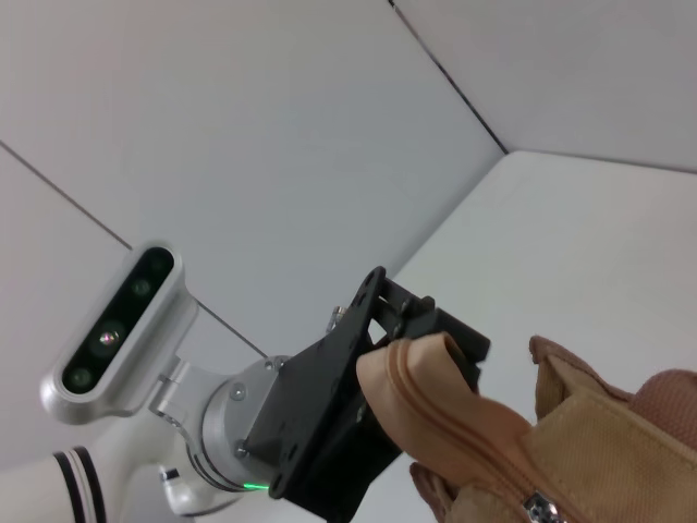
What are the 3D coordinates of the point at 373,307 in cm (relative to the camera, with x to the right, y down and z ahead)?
(0.6, 1.5, 21.7)

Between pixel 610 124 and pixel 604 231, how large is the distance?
0.11 m

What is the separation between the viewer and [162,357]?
32.9 cm

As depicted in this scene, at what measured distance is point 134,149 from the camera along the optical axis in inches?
27.75

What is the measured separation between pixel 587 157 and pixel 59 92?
54.8cm

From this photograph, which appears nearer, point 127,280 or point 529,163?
point 127,280

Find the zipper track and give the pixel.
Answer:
[410,385]

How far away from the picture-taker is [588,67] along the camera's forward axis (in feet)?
1.92

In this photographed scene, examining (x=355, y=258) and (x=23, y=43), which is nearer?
(x=23, y=43)

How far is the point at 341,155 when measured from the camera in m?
0.79

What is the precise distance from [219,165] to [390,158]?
20.9 centimetres

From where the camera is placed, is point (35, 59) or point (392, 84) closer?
point (35, 59)

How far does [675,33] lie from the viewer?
47.4 cm

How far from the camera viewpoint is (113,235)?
71.8cm

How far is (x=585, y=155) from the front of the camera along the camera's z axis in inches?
27.95

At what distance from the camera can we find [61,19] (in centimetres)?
65.3

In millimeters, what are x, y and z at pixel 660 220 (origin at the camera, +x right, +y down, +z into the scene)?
(257, -36, 563)

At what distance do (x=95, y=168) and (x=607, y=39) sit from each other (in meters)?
0.51
